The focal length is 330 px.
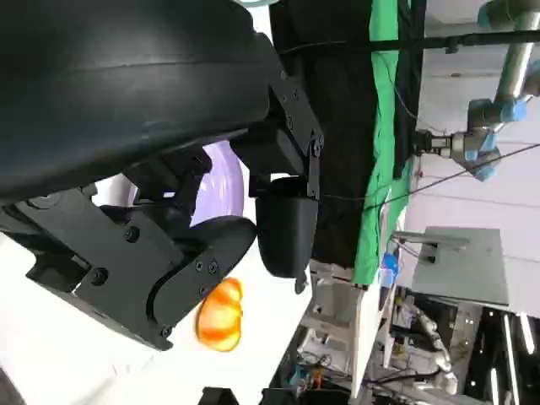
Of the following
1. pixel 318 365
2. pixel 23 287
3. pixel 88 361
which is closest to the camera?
pixel 23 287

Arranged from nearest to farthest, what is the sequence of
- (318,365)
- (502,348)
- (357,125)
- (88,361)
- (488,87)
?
(88,361), (357,125), (488,87), (318,365), (502,348)

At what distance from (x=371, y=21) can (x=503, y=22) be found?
0.674 meters

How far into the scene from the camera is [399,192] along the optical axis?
48.01 inches

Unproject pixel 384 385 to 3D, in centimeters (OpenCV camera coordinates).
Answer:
(69.5, 115.3, 208.4)

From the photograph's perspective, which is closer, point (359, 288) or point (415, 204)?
point (359, 288)

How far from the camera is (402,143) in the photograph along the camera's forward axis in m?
1.139

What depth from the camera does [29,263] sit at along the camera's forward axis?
0.257 metres

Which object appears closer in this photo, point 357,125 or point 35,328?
point 35,328

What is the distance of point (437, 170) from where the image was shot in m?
1.729

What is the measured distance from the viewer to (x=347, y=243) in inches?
40.64

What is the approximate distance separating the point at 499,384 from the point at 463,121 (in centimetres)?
343.3

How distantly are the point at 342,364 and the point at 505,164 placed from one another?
148.9 cm

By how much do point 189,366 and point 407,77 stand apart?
1.042m

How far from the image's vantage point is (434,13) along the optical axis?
1.495 m

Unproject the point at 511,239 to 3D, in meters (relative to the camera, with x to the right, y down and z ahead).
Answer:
(1.202, 0.180, 1.665)

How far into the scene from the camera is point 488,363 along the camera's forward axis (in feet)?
12.263

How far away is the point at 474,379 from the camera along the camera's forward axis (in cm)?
382.3

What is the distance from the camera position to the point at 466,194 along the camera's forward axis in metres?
1.711

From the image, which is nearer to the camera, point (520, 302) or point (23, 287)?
point (23, 287)

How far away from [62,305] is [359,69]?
0.808 meters

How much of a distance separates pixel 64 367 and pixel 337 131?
2.638 ft

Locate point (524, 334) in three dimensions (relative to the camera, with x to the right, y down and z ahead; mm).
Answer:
(2681, 1409, 3522)
